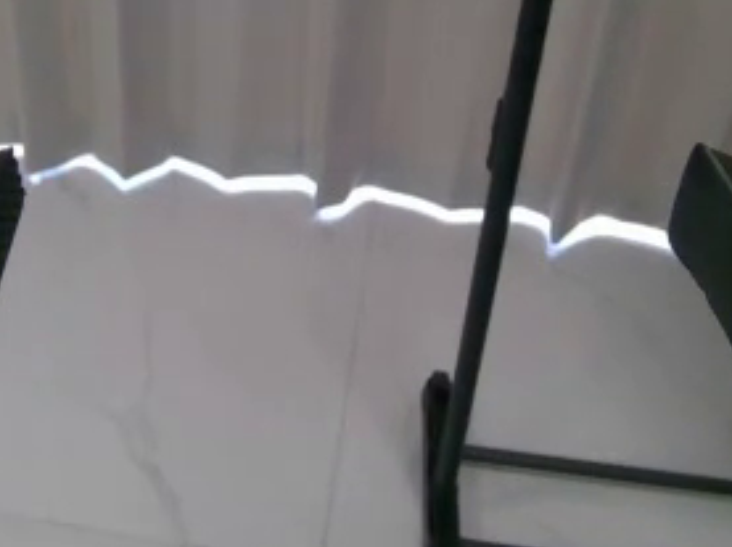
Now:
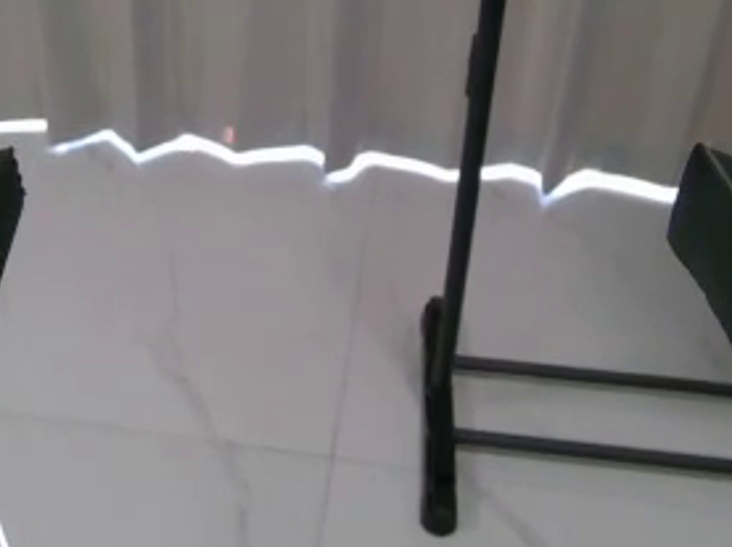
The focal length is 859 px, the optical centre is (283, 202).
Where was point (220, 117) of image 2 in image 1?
[208, 144]
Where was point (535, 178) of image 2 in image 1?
[543, 223]
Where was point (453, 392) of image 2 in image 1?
[458, 492]
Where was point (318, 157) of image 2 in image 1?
[312, 189]
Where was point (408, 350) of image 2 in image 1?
[407, 435]
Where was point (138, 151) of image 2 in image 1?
[124, 177]
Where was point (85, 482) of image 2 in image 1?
out of view
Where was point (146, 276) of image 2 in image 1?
[118, 336]
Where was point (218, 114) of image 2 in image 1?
[206, 141]
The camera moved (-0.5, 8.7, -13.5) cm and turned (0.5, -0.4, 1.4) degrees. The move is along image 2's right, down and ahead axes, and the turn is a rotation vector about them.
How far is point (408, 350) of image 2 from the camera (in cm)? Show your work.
In image 1: (407, 435)
Lens distortion: small
With the camera's turn undone = (407, 435) rotated by (-0.5, 0.4, -1.4) degrees = (419, 440)
Parallax in y = 440 − 350 = 90 px
Pixels from centre = 440 − 202 = 238 px
Depth = (focal length × move down − pixels from centre × move ahead) / parallax = (859 × 8.7 − 238 × (-13.5)) / 90 = (7473.3 − (-3213)) / 90 = 10686.3 / 90 = 118.7 cm
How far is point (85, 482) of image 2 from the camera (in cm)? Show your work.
In image 1: out of view, so can't triangulate
Depth ≈ 98.9 cm
